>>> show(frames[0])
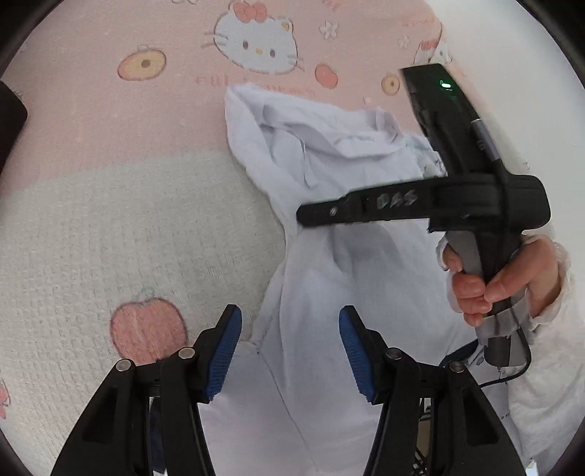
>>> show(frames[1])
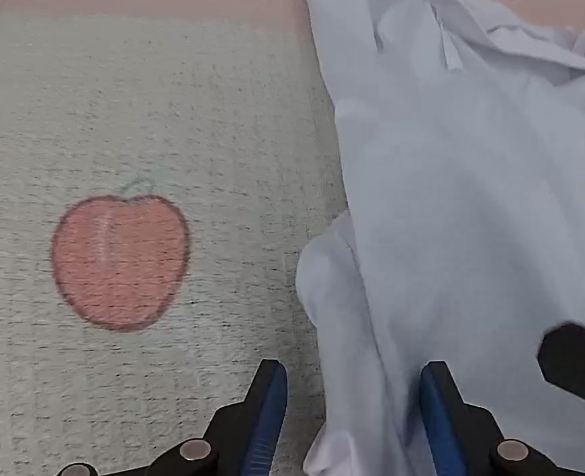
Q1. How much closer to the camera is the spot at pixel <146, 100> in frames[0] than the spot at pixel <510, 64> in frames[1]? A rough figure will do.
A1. 13cm

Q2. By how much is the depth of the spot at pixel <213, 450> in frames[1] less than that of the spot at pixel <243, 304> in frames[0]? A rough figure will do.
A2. 6cm

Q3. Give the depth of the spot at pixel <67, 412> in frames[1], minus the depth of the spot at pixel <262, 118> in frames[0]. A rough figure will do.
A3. -6cm

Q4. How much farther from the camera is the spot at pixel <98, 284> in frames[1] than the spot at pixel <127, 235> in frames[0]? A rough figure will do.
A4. 3cm

